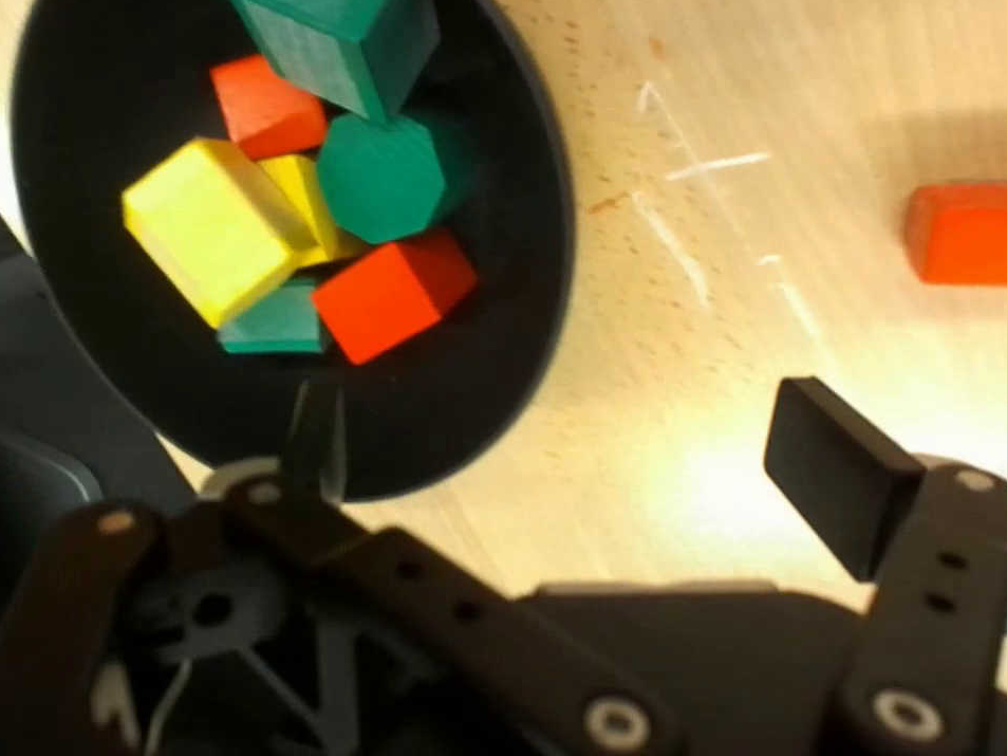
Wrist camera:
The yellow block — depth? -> I'd say 0.211 m.
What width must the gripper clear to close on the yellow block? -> Somewhere near 0.041 m.
